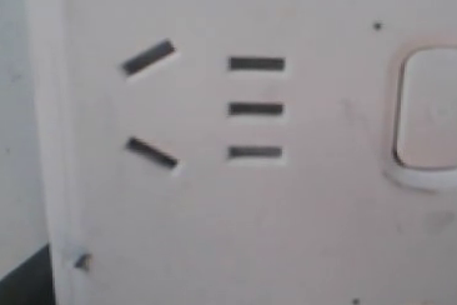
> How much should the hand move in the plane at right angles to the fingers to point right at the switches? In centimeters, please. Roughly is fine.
2 cm to the right / 4 cm up.
